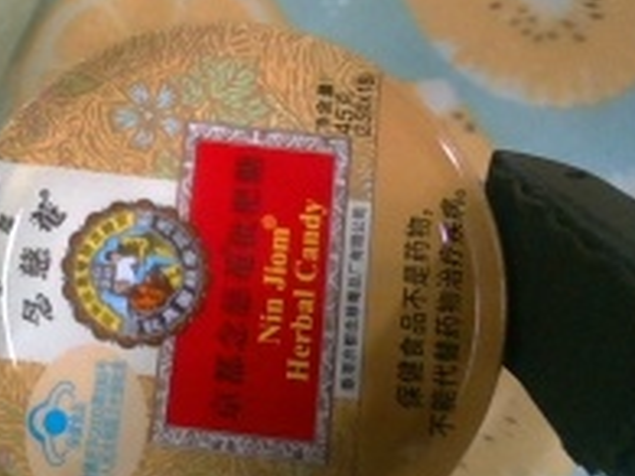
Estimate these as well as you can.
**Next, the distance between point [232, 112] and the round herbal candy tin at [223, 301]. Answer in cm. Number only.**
2

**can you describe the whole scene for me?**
a round gold tin with a red label and chinese writing fills most of the view, turned sideways so its text runs upward. it's on a light blue surface printed with orange and yellow fruit slices. a dark gripper finger comes in from the right, next to the tin's edge.

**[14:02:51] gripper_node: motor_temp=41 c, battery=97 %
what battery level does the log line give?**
97 %

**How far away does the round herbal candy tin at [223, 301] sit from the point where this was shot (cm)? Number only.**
8

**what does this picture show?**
a round gold tin of nin jiom herbal candy lies on a fruit-patterned surface, with a dark gripper finger at the right edge.

